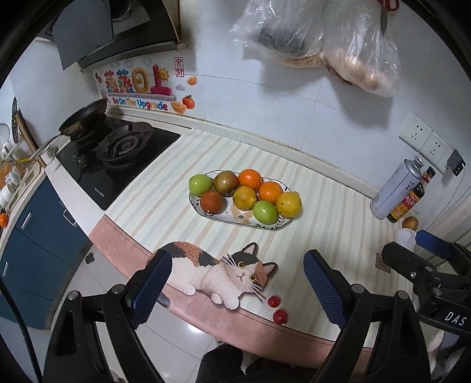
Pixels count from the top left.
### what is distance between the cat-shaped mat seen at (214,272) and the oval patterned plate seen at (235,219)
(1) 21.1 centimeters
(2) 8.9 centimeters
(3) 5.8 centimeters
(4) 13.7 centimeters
(4)

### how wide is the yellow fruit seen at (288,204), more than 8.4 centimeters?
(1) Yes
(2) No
(2)

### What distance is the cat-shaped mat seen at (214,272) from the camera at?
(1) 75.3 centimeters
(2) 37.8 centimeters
(2)

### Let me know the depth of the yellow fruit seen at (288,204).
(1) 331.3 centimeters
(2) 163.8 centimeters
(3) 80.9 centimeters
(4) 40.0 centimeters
(4)

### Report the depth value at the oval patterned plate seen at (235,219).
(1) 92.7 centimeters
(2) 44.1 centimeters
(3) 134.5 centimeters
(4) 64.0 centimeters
(2)

